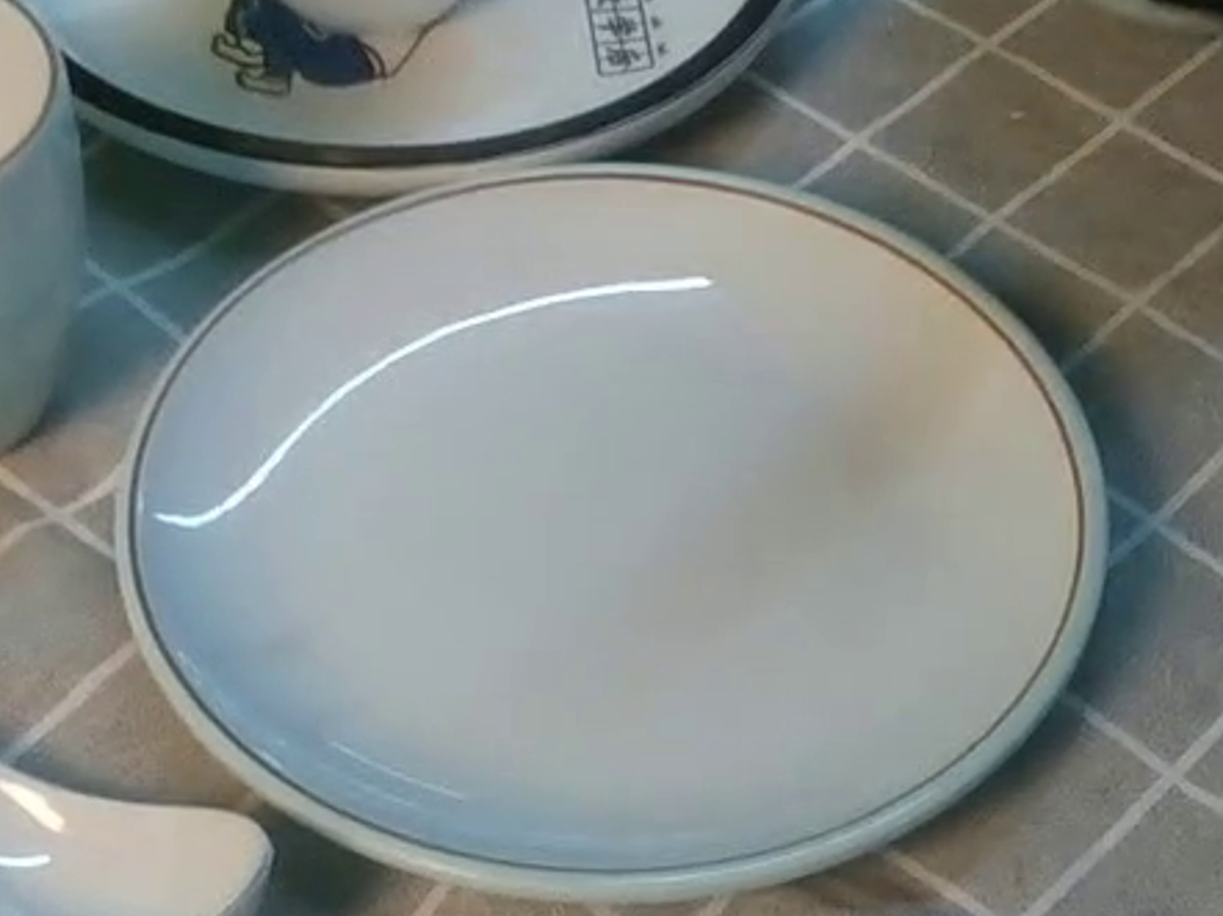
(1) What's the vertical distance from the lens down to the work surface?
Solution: The camera is at 14 inches.
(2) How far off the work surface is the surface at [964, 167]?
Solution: It's 0 inches up.
